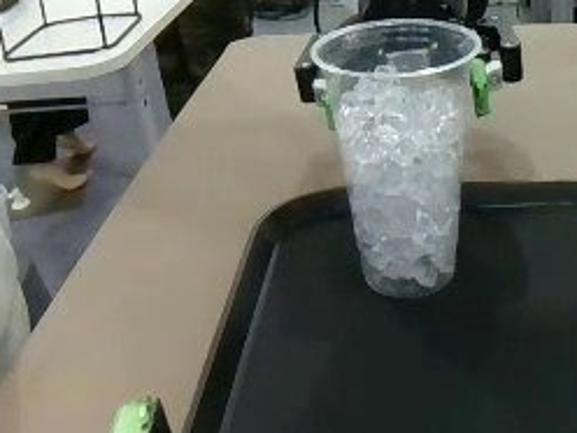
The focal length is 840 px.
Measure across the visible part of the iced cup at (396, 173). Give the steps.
True size ≈ 16.3 cm
Endpoints: (396, 22), (396, 296)
Apparent size = 296 - 22 = 274 px
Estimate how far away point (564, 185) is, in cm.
57.8
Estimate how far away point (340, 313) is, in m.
0.481
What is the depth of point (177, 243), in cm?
56.1
